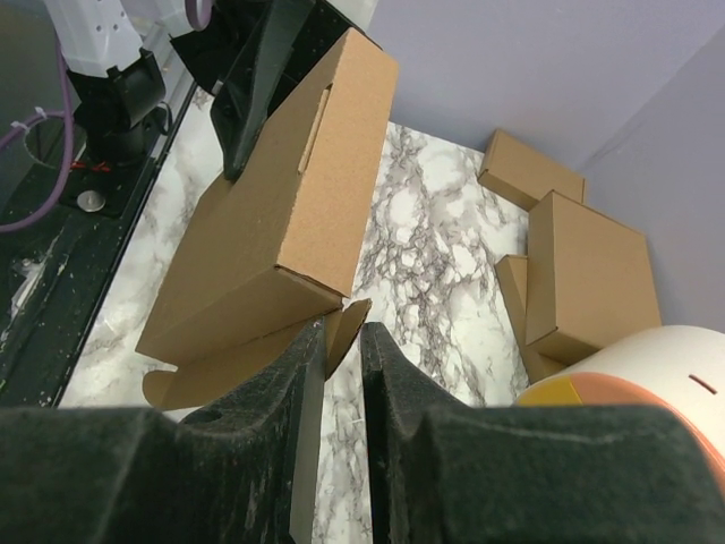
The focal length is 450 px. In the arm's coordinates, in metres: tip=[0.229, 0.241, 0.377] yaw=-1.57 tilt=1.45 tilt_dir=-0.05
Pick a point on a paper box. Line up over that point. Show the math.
Paper box: pixel (265, 261)
Where the gripper would land: (344, 328)
Gap right in the image: about -0.027 m
Gap up in the image: about 0.024 m
Image right, in the arm's axes = (cos(yaw), sin(yaw)) = (cos(-1.57), sin(-1.57)) = (0.001, -1.000)
Image up, in the arm's axes = (-sin(yaw), cos(yaw)) = (1.000, 0.001)
Move = gap right * image right + gap up * image up = -0.027 * (0.001, -1.000) + 0.024 * (1.000, 0.001) = (0.024, 0.027) m
Goal = tip + move = (0.229, 0.241) + (0.024, 0.027) = (0.253, 0.268) m
Distance to move = sqrt(0.024^2 + 0.027^2) = 0.036 m
Lined up before moving (within 0.02 m)? 0.036 >= 0.02, so no
